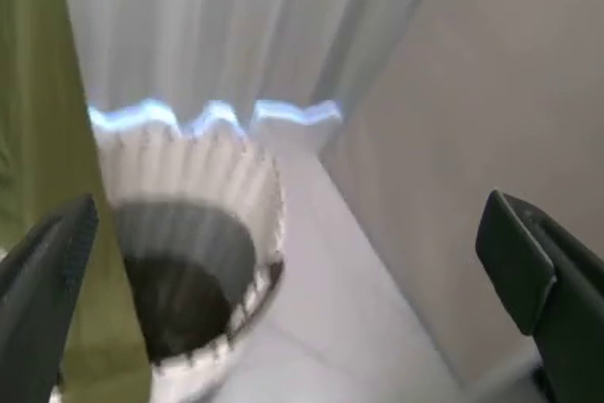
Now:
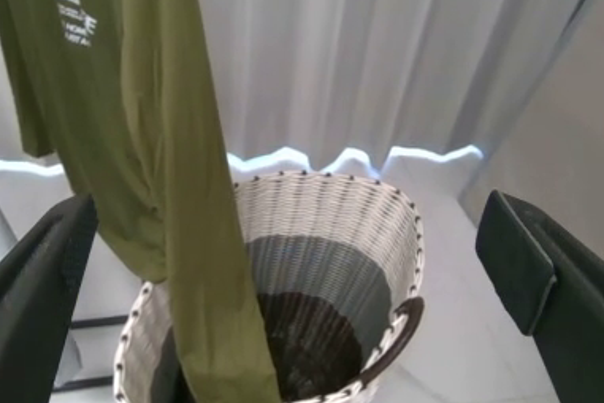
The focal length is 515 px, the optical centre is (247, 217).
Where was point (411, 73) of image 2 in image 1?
[276, 32]
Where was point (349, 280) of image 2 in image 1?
[216, 240]
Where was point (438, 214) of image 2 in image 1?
[299, 170]
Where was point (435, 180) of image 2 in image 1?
[297, 136]
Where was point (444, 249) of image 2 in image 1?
[303, 201]
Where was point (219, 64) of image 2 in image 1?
[77, 10]
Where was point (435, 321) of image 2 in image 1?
[297, 273]
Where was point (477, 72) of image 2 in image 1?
[337, 34]
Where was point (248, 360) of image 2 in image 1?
[116, 329]
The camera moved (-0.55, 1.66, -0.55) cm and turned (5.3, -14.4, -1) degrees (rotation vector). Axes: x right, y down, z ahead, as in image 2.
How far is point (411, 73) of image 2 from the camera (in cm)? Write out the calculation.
In image 1: (276, 32)
Lens distortion: small
Corrected for the turn = (276, 32) rotated by (-5.3, 14.4, 1) degrees = (411, 79)
Shift in y = 79 - 73 = 6 px, too small to triangulate
Estimated depth ~ 133.7 cm
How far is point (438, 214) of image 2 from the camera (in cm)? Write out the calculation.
In image 1: (299, 170)
Lens distortion: small
Corrected for the turn = (299, 170) rotated by (-5.3, 14.4, 1) degrees = (436, 219)
Shift in y = 219 - 214 = 5 px, too small to triangulate
Estimated depth ~ 146.0 cm
